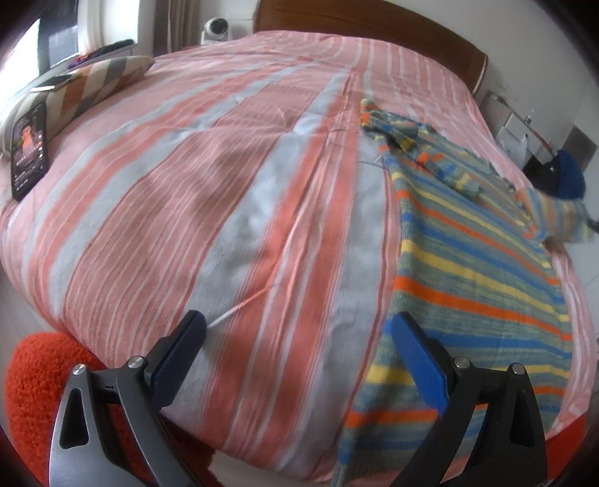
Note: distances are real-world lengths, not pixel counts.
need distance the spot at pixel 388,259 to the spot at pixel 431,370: 91 millimeters.
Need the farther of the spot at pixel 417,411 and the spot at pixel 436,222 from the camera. The spot at pixel 436,222.
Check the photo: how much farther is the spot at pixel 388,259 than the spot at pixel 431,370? 82 millimeters.
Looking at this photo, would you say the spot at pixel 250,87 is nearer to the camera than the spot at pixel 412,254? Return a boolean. False
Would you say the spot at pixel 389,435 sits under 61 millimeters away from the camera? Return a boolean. False
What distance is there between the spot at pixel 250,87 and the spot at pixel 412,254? 335 millimeters.
